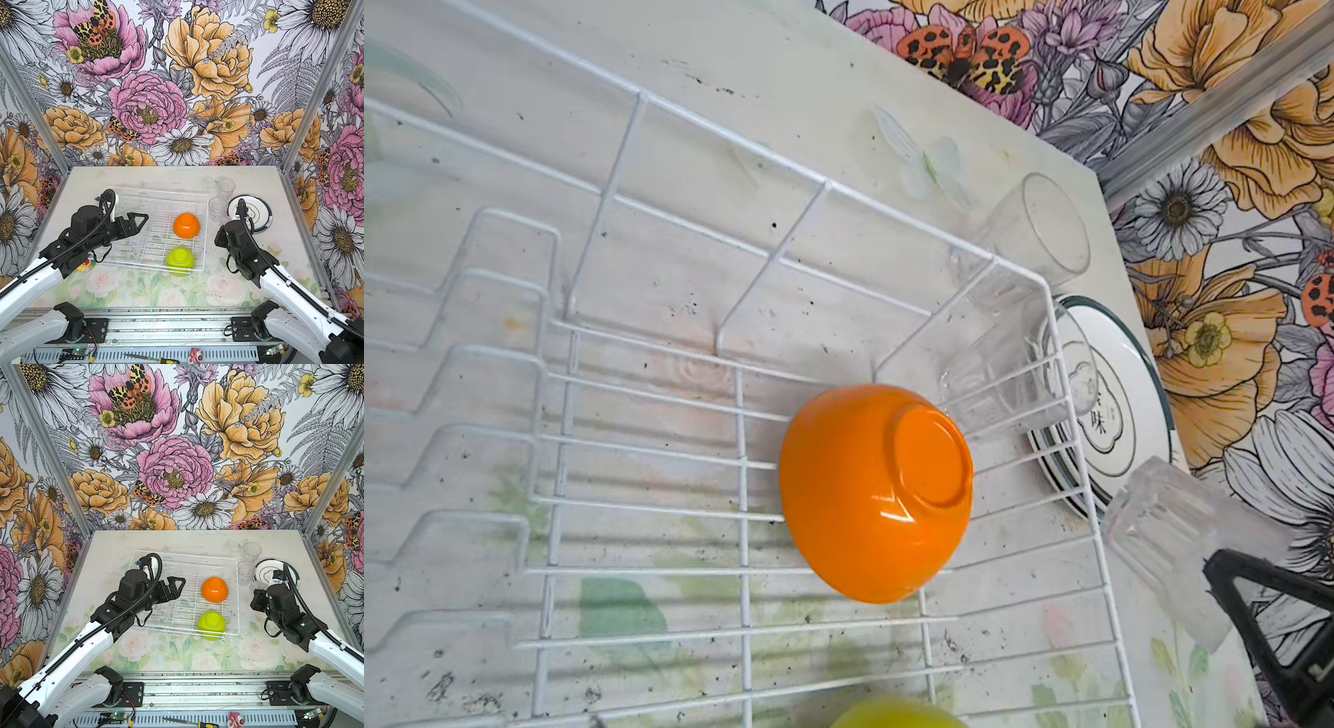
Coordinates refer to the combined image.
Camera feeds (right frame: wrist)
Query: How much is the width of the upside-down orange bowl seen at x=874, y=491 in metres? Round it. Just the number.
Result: 0.10
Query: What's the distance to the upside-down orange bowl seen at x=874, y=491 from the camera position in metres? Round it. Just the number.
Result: 0.30
